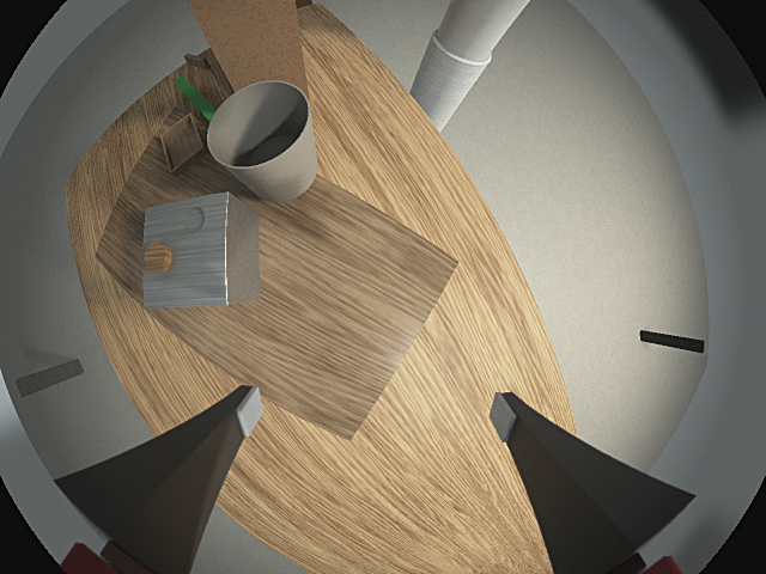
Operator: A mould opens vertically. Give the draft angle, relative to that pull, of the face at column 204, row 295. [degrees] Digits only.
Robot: 90
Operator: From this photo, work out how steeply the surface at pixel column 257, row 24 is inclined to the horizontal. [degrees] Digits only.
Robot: 90
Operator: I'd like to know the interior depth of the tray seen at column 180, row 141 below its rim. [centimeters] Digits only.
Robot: 1.1
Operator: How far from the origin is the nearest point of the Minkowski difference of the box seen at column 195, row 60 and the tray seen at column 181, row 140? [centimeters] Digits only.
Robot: 8.9
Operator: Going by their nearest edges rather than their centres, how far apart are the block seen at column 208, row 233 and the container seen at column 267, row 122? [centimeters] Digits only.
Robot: 1.4
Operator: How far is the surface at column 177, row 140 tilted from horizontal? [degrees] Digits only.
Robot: 1
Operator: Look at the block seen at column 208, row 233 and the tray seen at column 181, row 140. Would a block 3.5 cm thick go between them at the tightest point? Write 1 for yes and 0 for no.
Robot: 1
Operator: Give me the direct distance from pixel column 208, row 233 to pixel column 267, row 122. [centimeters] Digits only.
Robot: 12.6
